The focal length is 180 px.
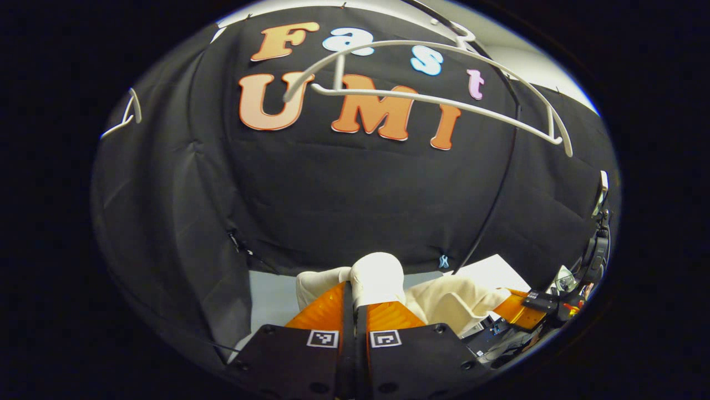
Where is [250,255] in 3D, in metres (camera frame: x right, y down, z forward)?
(-0.744, 0.435, 1.073)

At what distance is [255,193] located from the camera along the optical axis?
2.743 ft

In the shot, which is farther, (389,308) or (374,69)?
(374,69)

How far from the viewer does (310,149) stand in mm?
752

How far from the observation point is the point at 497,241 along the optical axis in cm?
101.9

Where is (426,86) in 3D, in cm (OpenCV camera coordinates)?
(36.0, -64.7, 64.9)

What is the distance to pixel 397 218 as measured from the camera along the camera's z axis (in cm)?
104.9

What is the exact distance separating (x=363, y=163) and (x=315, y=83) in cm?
48.4

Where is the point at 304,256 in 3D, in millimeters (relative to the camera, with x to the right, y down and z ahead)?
(-339, 433, 1148)

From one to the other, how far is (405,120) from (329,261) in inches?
44.10

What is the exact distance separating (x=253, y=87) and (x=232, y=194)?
2.093ft

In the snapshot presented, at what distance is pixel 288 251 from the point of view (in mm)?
1109

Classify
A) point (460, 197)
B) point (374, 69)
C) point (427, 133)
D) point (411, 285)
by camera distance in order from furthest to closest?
1. point (411, 285)
2. point (460, 197)
3. point (427, 133)
4. point (374, 69)

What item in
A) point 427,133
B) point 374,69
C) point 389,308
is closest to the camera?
point 389,308

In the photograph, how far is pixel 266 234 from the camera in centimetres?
99.8

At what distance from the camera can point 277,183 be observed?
2.707 feet

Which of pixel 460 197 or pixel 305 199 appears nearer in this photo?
pixel 305 199

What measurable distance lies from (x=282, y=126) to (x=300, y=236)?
0.722 metres

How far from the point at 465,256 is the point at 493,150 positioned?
918mm

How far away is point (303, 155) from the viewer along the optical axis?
2.505 feet

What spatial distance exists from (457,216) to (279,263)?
1.382 metres

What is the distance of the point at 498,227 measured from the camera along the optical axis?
40.12 inches
